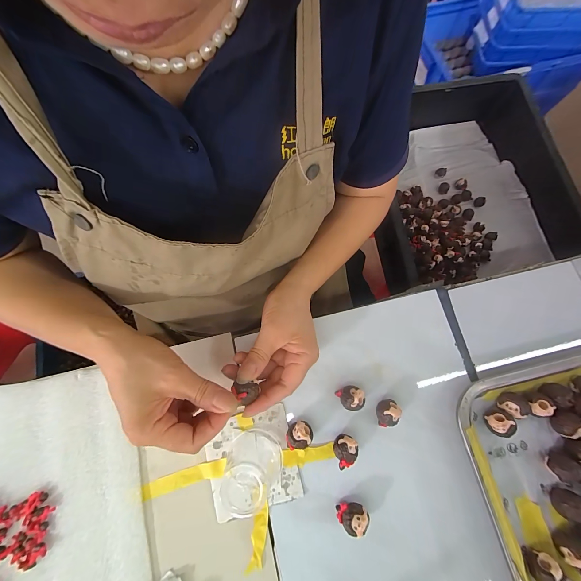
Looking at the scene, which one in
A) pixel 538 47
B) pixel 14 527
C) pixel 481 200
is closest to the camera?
pixel 14 527

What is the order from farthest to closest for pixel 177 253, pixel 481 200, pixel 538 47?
pixel 538 47
pixel 481 200
pixel 177 253

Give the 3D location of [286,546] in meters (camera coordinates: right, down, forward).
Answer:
(-0.004, 0.253, 0.262)

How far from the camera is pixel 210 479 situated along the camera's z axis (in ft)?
0.894

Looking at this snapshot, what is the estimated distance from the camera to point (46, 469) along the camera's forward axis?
27.2 cm

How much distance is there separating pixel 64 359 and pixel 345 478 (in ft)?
3.293

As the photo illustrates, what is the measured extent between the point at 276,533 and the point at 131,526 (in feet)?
0.468

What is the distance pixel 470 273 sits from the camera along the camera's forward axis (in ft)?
2.039

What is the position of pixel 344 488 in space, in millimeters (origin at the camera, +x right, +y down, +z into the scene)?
(56, 205, 273)

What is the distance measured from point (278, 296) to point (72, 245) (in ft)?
0.574

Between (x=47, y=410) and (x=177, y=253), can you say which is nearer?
(x=177, y=253)

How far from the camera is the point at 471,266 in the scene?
627mm

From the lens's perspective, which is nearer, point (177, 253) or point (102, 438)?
point (177, 253)

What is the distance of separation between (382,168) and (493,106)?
27.38 inches

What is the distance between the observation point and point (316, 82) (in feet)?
0.585

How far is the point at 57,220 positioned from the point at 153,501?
278 millimetres

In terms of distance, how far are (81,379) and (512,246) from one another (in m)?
0.868

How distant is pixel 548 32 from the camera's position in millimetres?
868

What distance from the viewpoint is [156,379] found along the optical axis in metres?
0.201

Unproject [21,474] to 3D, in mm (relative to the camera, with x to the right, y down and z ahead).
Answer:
(-275, 188, 271)

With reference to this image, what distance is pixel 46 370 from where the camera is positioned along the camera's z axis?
2.710ft

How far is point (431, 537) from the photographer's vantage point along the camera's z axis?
25.6 cm

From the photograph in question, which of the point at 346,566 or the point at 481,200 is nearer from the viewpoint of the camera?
the point at 346,566
